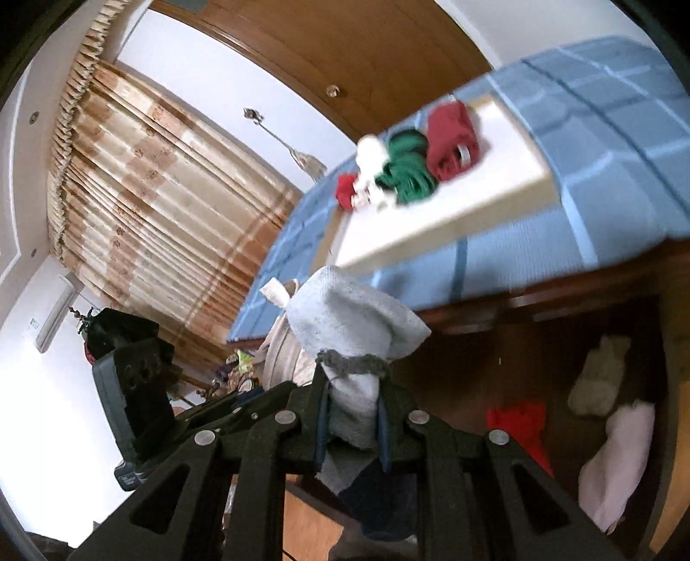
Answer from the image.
Estimate, in the real 3D scene, the distance from pixel (262, 245) to pixel (353, 321). [mm] Number only.
1657
which of pixel (334, 100) and pixel (278, 354) does the camera see from farther away
pixel (334, 100)
Estimate how far from the lens pixel (353, 321) is. [mm] Number only.
95
Does pixel (242, 276) appear closer to the camera than pixel (418, 260) in this picture?
no
